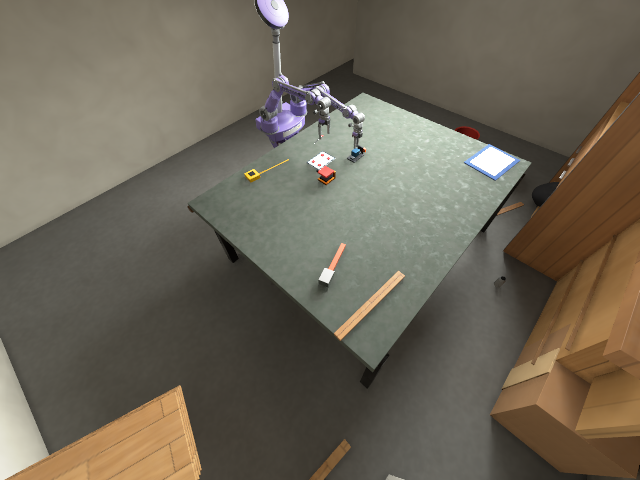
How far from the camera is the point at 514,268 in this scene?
8.710 ft

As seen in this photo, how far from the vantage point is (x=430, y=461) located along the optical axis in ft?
6.062

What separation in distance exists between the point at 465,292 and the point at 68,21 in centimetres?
404.1

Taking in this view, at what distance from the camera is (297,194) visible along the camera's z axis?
2.176 meters

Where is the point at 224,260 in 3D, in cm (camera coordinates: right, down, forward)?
(-90.8, 19.5, 277.1)

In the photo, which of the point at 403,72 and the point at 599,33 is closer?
the point at 599,33

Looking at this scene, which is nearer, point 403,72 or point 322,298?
point 322,298

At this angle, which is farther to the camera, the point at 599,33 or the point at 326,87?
the point at 599,33

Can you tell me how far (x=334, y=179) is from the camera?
226.4 cm

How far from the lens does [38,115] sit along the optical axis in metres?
2.590

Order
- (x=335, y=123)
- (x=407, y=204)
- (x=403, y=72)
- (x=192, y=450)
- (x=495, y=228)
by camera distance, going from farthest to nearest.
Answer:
1. (x=403, y=72)
2. (x=495, y=228)
3. (x=335, y=123)
4. (x=407, y=204)
5. (x=192, y=450)

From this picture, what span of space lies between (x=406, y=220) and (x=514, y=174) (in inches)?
39.91

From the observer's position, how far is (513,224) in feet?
9.692

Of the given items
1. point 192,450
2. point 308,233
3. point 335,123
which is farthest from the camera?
point 335,123

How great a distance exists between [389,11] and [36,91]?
409.0cm

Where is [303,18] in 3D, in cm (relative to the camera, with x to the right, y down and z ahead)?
(-22.9, -308.0, 405.2)

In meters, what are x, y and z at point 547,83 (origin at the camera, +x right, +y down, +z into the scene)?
(2.545, -1.751, 3.260)

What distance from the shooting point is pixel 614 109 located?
2.527 m

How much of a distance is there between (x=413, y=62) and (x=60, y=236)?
4831mm

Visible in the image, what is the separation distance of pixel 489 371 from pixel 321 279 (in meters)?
1.517

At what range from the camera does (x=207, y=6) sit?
122.20 inches

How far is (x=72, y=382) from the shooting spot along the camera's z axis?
85.24 inches

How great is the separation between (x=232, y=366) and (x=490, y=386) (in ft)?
6.209
